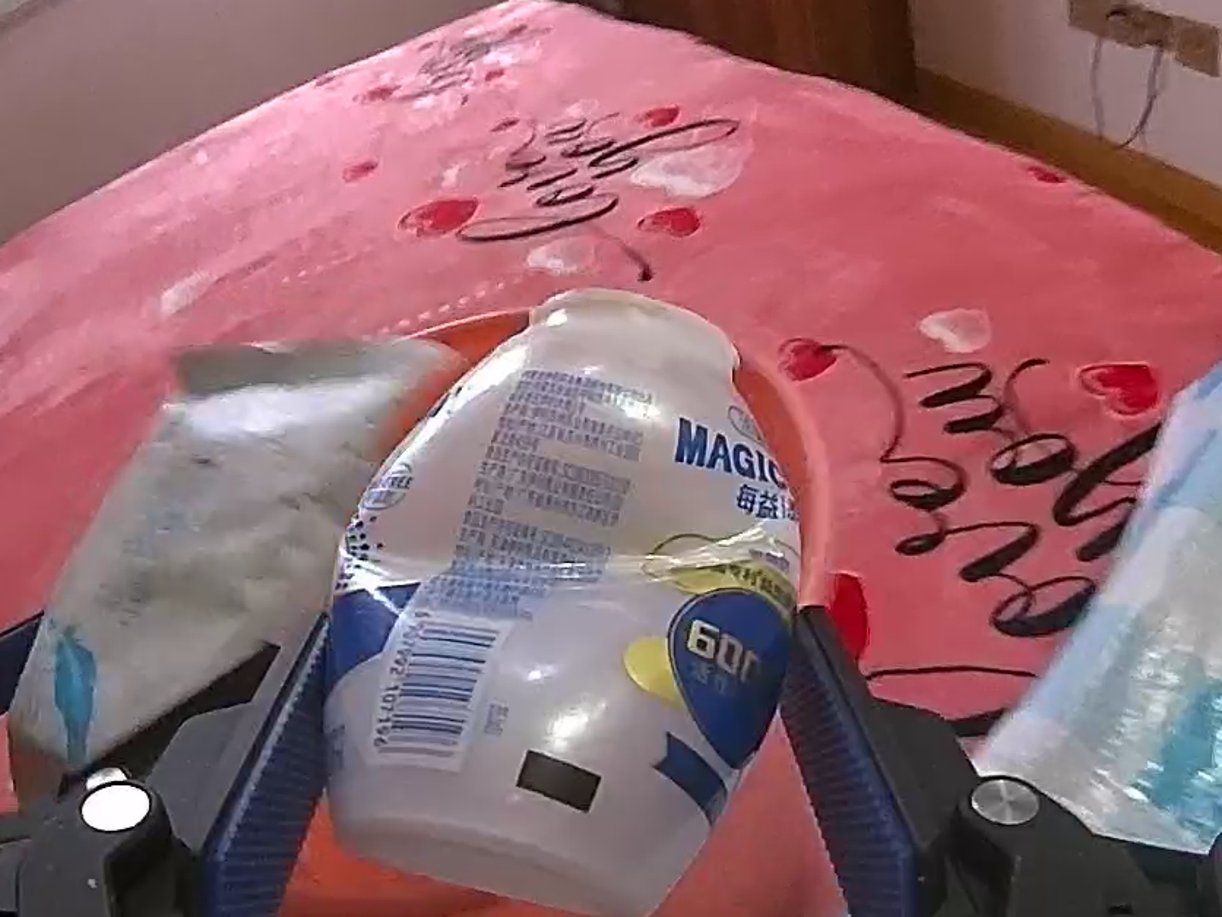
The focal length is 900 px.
1. To grasp the crumpled white plastic bottle at pixel (569,606), what opening width is needed?
Approximately 2 inches
